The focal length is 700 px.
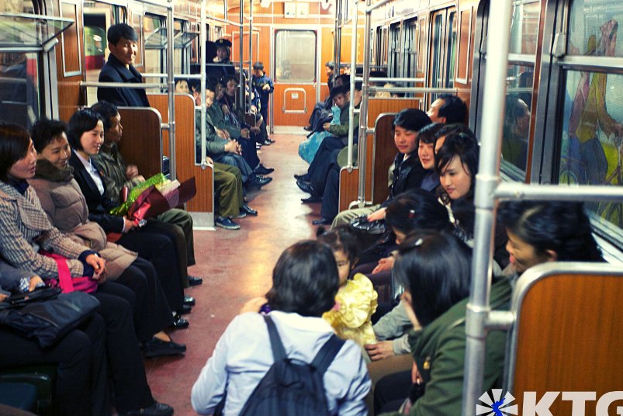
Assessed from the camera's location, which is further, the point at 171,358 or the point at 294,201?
the point at 294,201

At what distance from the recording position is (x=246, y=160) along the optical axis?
9136 millimetres

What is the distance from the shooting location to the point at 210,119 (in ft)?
24.4

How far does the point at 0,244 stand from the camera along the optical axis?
2813mm

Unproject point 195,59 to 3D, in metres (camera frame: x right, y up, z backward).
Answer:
(-1.75, 2.23, -10.55)

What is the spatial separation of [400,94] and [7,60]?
489 cm

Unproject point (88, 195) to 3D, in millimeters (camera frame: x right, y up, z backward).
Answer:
(-1241, 67, -3902)

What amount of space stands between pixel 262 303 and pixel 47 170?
1844 mm

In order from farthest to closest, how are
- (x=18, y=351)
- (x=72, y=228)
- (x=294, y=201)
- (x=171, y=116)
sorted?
(x=294, y=201) > (x=171, y=116) > (x=72, y=228) > (x=18, y=351)

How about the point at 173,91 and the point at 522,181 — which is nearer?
the point at 522,181

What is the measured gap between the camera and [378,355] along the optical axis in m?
2.70

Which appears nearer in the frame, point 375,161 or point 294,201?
point 375,161

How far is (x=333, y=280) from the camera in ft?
6.35

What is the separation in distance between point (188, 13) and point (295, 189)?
2913 mm

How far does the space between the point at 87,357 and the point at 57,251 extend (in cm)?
72

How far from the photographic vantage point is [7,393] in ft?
8.13

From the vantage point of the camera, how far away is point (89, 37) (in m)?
5.39

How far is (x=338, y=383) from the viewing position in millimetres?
1788

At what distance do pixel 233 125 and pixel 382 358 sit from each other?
6473 millimetres

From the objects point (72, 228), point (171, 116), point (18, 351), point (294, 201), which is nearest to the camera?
point (18, 351)

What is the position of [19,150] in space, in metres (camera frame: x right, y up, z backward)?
(-1.26, 0.25, -3.02)

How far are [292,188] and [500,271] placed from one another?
20.1ft

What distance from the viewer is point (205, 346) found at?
3959mm
